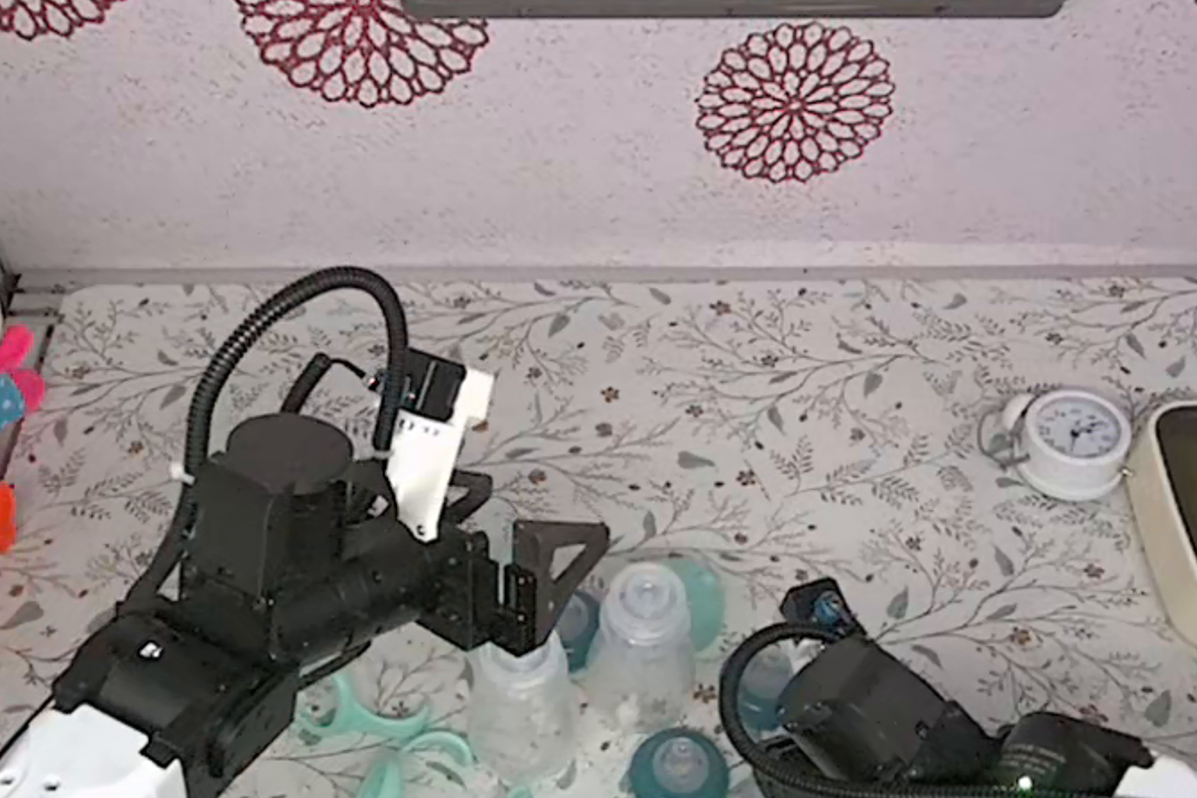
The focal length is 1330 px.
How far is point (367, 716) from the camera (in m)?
0.925
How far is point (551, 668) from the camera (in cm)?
84.1
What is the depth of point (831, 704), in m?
0.630
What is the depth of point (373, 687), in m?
0.976
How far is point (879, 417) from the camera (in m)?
1.139
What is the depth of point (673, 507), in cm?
108.1
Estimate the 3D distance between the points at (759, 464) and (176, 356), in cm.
52.2
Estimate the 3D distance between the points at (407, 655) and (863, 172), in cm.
59.4
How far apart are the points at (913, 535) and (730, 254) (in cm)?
34.8
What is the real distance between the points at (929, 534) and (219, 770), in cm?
66.9
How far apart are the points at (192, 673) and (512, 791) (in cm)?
39.8
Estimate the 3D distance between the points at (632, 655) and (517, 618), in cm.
22.6
